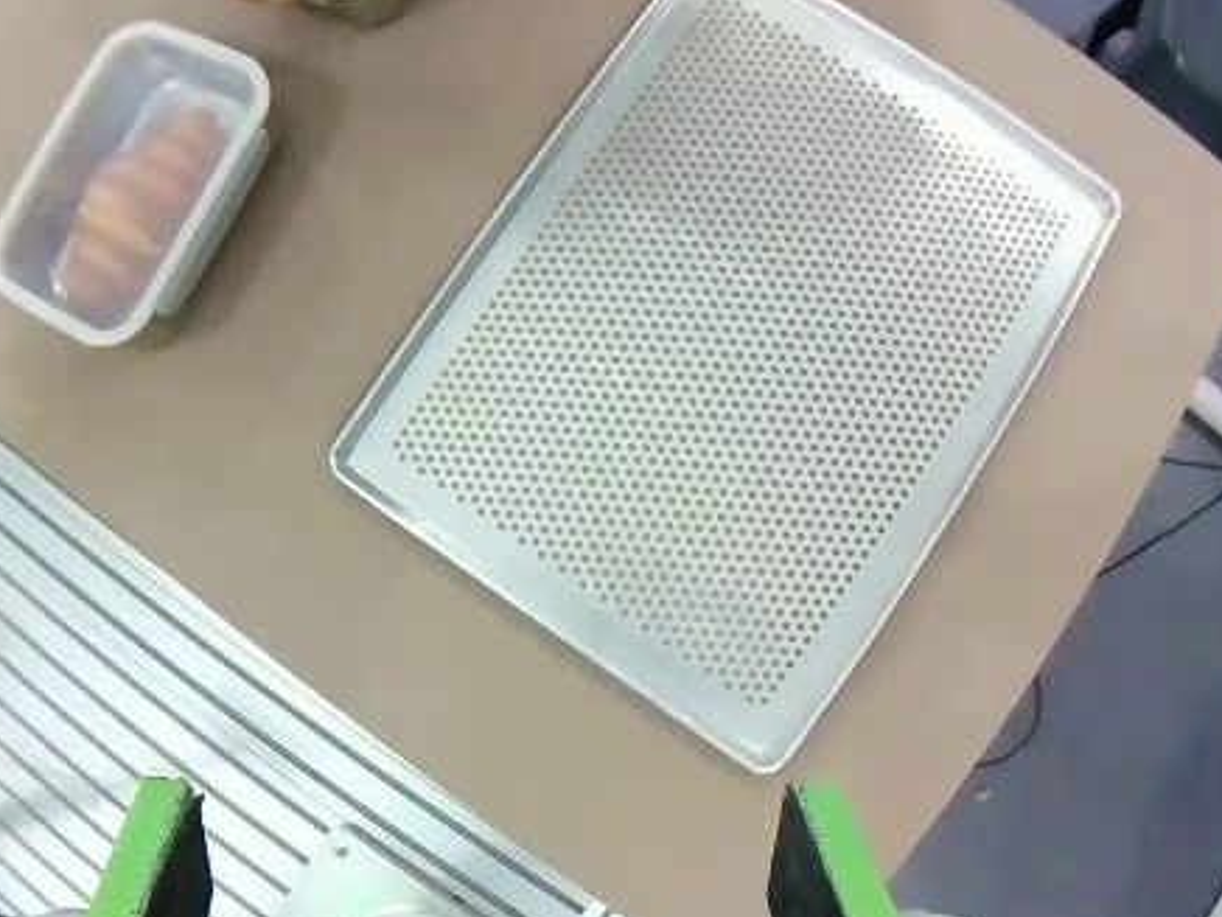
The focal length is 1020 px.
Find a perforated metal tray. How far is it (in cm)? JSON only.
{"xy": [746, 351], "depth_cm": 55.2}
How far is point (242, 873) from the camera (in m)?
0.725
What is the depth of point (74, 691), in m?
0.754
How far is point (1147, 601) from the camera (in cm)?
131.1
